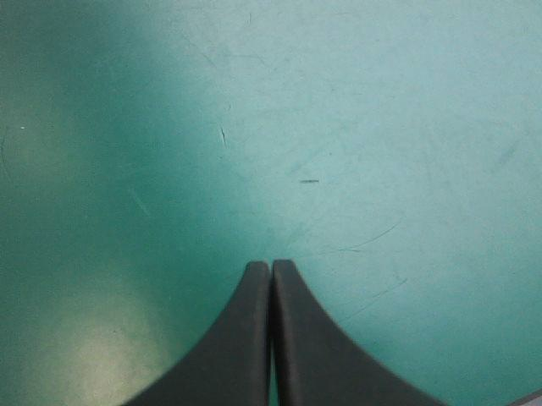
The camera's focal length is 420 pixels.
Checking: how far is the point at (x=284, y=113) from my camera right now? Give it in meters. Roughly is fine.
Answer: The depth is 0.22 m.
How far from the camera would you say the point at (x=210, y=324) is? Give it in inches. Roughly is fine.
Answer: Somewhere near 8 in.
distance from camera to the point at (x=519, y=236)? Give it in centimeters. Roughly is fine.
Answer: Approximately 20 cm.
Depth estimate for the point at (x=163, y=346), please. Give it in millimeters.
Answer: Somewhere near 191 mm.
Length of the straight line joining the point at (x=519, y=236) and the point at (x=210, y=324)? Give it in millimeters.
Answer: Somewhere around 151 mm.
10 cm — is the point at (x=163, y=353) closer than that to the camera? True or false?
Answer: False.
